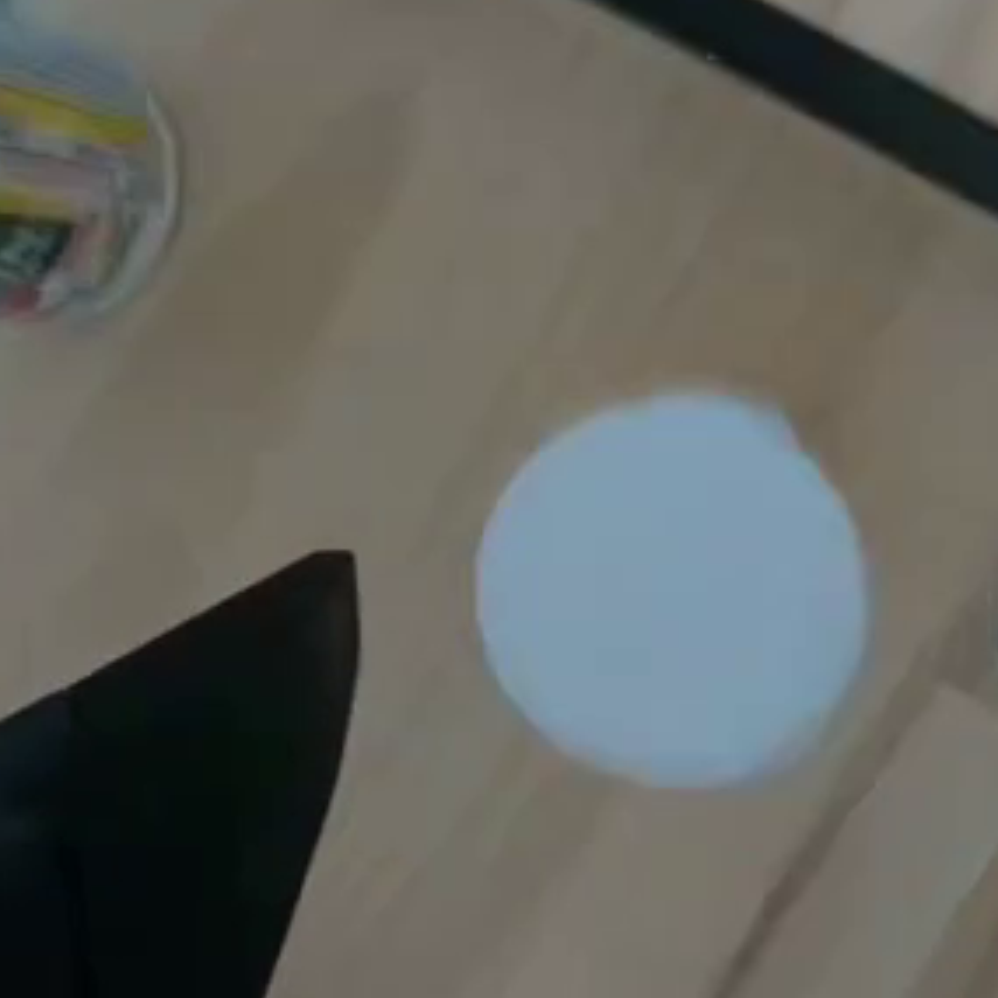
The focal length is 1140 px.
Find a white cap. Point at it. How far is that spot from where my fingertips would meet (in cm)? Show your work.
Where the fingertips would meet: pixel (707, 618), depth ≈ 11.0 cm
White cap: pixel (667, 586), depth ≈ 12.8 cm
Forward = object depth - fingertip depth = 12.8 - 11.0 = 1.8 cm
Right of the fingertips ≈ -0.3 cm
Down from the fingertips ≈ 0.0 cm
Total distance = √(forward² + right² + down²) = √(1.8² + (-0.3)² + 0.0²) = 1.8 cm
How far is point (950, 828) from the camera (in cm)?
34.5
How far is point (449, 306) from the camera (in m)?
0.196
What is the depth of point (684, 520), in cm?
12.7
